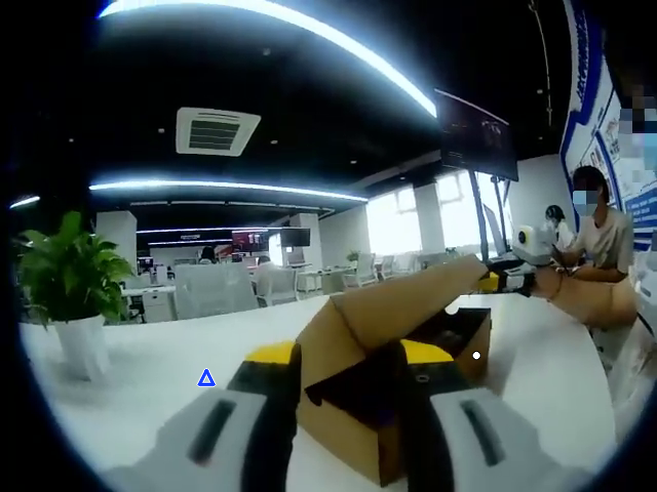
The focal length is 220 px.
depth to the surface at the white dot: 23.4 cm
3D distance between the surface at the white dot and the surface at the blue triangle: 46.3 cm
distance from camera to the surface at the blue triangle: 30.0 cm
